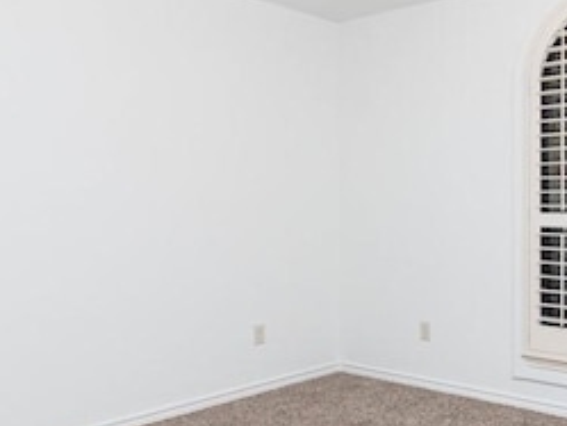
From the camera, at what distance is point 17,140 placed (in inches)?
143

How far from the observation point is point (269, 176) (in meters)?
4.61

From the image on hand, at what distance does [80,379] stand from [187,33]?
181cm

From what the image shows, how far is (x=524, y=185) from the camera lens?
152 inches

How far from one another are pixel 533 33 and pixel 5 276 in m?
2.78

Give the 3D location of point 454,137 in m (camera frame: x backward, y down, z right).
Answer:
(-4.25, -0.44, 1.00)

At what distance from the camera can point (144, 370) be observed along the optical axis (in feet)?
13.5

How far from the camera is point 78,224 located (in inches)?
151

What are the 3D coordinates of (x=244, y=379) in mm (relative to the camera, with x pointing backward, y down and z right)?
(-4518, 931, -184)

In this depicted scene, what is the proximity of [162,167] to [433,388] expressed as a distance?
197 centimetres

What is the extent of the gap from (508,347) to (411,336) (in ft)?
2.33

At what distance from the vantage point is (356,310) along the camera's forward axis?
4.89 m

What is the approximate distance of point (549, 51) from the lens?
12.2 ft

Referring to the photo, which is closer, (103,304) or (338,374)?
(103,304)

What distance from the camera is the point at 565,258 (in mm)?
3711

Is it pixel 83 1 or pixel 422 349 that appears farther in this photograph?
pixel 422 349

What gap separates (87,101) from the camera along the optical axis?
12.6 feet

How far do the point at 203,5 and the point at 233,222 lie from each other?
123 cm

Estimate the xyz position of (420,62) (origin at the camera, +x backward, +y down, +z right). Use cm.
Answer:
(-443, -92, 83)

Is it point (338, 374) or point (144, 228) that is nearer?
point (144, 228)

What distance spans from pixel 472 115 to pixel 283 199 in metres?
1.28
